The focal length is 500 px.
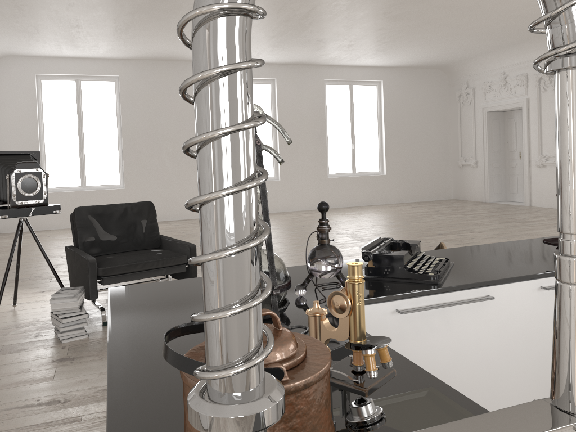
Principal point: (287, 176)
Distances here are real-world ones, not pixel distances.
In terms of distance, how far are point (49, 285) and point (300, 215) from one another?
275 inches

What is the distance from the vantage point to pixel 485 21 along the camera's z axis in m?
9.44

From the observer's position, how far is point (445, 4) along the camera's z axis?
324 inches

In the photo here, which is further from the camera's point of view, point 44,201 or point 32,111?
point 32,111

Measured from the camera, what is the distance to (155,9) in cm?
791

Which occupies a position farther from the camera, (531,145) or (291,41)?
(531,145)

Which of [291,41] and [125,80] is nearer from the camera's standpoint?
[291,41]

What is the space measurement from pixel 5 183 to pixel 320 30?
6.72 meters

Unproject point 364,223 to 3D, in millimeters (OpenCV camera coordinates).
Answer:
(1561, 952, 10109)

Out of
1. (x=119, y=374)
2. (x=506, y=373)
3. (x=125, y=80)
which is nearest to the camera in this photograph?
(x=119, y=374)

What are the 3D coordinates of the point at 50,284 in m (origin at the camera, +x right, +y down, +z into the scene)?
(-2.77, 1.26, 5.79)

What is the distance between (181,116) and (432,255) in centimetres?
1044

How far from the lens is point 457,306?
1702 millimetres

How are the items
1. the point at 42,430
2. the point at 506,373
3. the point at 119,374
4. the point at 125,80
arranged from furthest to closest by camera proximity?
the point at 125,80 > the point at 42,430 > the point at 506,373 > the point at 119,374

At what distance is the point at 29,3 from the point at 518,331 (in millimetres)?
7952

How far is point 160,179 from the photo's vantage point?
467 inches

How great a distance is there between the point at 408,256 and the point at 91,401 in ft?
6.89

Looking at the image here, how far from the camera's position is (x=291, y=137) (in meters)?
12.9

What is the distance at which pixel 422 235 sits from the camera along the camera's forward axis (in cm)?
821

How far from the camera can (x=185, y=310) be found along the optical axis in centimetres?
154

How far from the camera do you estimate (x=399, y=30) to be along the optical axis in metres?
9.82

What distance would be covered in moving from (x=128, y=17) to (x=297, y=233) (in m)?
4.72

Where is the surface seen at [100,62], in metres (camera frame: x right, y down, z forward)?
(-4.28, -2.59, 11.35)
